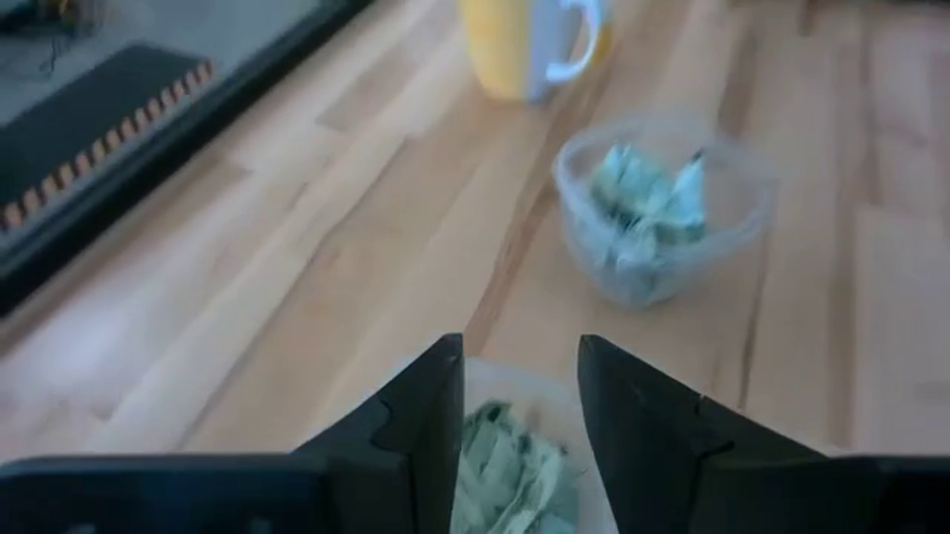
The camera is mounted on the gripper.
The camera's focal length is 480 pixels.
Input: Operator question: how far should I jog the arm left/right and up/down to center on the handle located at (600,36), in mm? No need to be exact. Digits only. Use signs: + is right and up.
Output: 59, 89
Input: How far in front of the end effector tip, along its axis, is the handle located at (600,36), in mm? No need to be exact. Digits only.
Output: 208
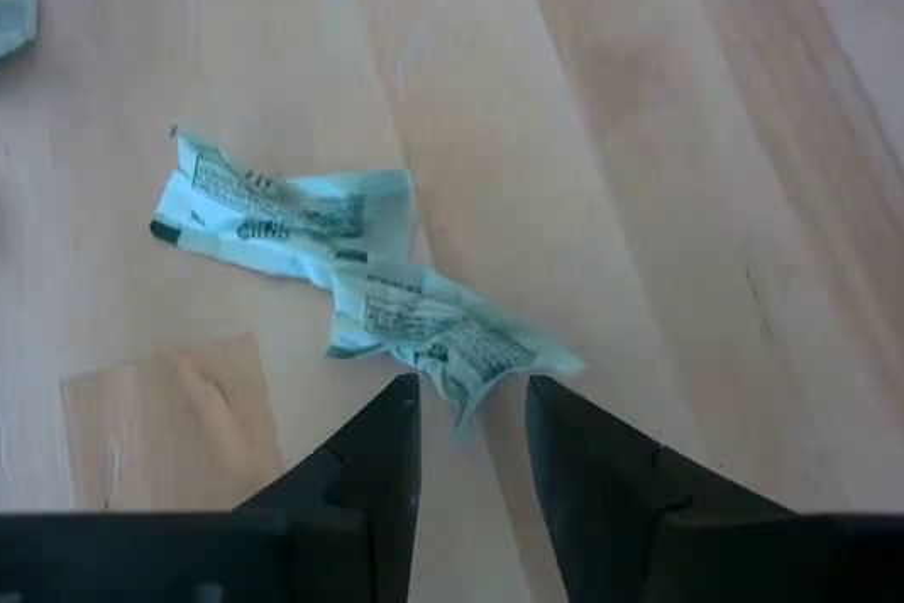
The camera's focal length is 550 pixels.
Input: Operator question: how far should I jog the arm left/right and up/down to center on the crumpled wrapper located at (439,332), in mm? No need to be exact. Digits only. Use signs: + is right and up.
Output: -7, 10
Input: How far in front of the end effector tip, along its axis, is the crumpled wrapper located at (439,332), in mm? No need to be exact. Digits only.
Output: 10
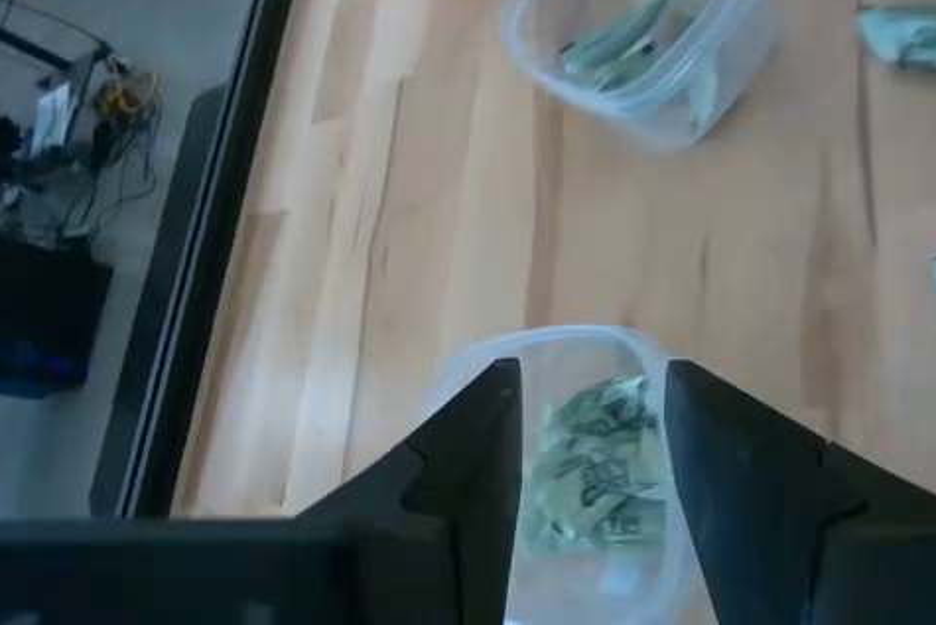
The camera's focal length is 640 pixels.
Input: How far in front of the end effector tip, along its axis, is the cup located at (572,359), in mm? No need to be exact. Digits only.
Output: 124
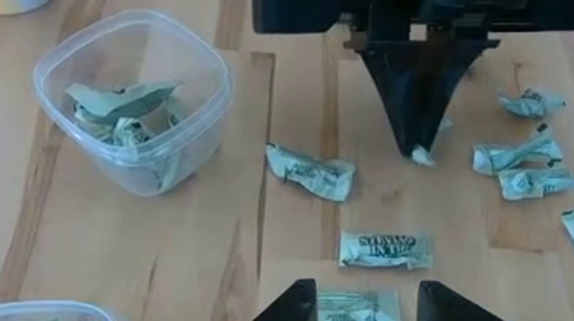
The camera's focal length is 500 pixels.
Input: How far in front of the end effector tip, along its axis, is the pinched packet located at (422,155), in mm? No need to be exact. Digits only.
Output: 206
